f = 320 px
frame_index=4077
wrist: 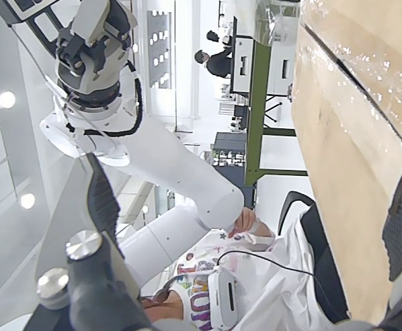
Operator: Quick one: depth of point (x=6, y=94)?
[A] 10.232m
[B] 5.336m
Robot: [B] 5.336m
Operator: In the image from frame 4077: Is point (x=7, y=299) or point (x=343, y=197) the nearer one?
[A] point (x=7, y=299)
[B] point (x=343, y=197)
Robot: [B] point (x=343, y=197)
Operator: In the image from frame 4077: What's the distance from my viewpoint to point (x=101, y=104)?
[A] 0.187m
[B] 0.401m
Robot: [B] 0.401m
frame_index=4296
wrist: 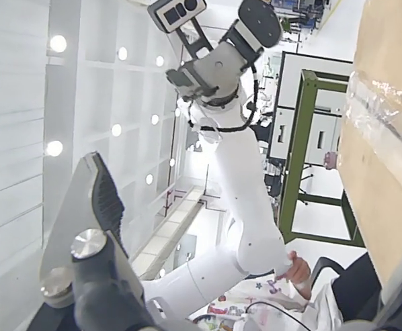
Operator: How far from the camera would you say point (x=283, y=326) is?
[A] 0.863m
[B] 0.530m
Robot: [A] 0.863m
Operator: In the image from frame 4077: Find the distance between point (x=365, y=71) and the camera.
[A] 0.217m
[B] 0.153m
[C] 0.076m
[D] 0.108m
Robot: [B] 0.153m
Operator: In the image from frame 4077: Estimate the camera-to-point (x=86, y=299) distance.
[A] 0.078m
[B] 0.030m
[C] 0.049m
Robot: [A] 0.078m
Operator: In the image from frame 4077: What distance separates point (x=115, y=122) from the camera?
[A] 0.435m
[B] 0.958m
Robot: [A] 0.435m
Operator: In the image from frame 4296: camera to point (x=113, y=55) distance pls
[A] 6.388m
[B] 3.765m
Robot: [A] 6.388m
